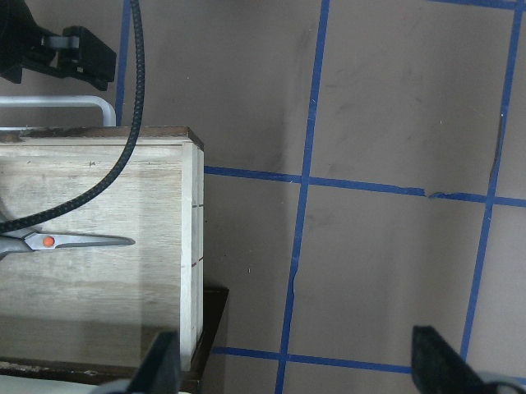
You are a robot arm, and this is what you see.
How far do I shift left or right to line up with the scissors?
left by 247 mm

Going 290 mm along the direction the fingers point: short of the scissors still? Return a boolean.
false

